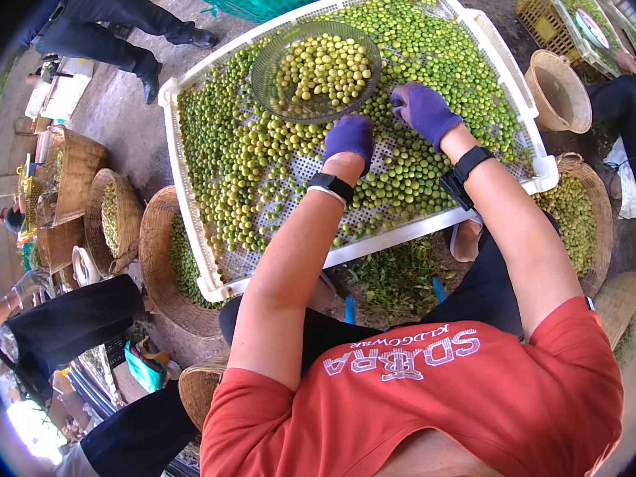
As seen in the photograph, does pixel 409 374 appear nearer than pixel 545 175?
Yes

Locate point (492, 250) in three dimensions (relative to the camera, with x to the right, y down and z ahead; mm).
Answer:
(265, 20, 301)

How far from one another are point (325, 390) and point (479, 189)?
306 millimetres

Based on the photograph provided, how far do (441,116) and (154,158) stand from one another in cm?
123.1

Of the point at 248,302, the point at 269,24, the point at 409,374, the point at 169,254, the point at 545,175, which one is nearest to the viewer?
the point at 409,374

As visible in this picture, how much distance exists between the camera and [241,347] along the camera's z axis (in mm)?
234

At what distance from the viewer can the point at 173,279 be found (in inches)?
35.92

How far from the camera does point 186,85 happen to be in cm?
50.3

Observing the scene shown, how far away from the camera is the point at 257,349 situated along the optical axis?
0.751ft

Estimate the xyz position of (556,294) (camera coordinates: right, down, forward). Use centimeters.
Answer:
(24.1, 6.0, 15.2)

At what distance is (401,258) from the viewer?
72.1cm

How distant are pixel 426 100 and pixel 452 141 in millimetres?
76

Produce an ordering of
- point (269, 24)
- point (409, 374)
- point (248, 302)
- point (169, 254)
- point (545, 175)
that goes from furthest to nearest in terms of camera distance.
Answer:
point (169, 254)
point (269, 24)
point (545, 175)
point (248, 302)
point (409, 374)

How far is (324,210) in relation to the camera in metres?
0.326

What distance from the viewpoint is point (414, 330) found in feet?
0.900

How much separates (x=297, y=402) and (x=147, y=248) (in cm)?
91.1

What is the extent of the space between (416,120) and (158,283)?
3.382 ft

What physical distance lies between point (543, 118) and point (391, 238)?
709 millimetres

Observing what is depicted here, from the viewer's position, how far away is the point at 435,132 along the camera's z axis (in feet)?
0.974

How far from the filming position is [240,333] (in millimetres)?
250

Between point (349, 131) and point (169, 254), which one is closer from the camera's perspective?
point (349, 131)

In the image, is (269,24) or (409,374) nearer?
(409,374)

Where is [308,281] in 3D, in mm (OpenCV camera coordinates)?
(-12, 56, 311)
